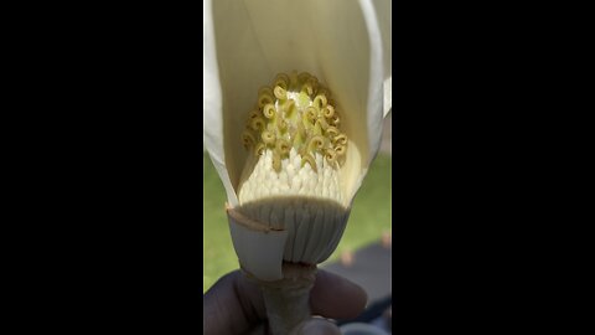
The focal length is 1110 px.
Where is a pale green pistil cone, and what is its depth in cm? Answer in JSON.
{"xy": [293, 142], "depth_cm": 30.2}
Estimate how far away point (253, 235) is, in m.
0.30
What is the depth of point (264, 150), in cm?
30.5
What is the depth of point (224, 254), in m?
0.34
